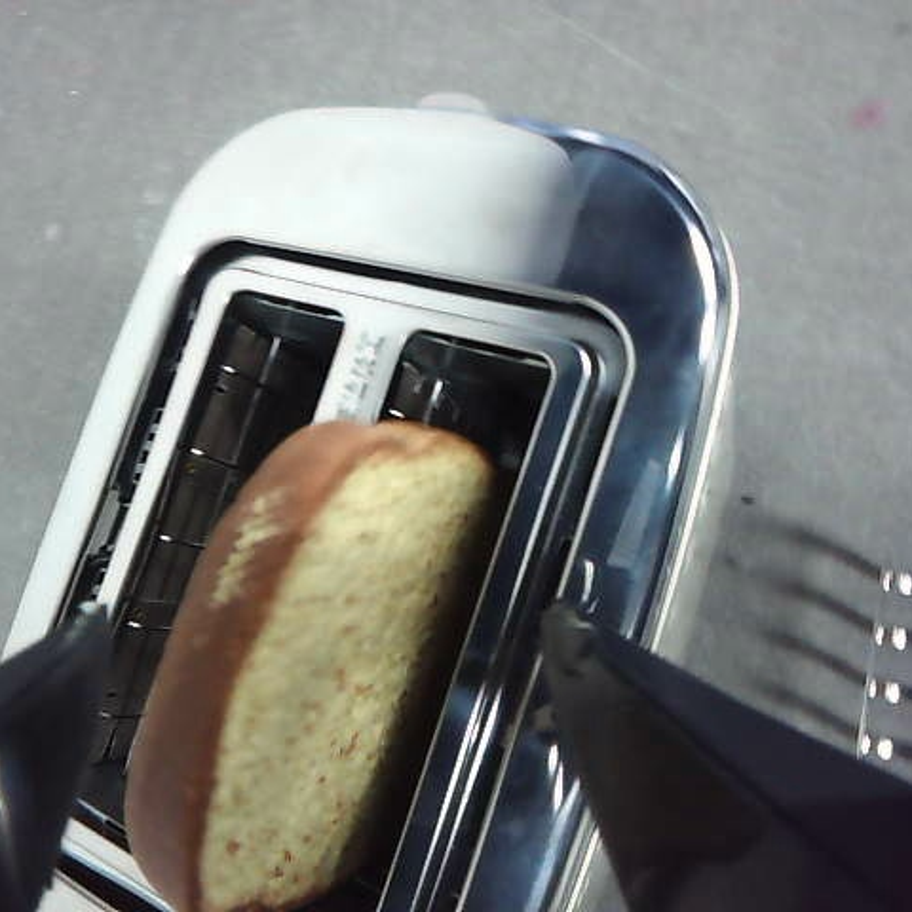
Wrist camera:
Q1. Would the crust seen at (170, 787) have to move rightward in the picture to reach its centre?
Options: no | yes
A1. yes

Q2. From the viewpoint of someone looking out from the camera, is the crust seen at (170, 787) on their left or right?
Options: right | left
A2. left

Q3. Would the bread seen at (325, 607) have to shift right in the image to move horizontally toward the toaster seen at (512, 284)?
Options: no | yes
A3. yes

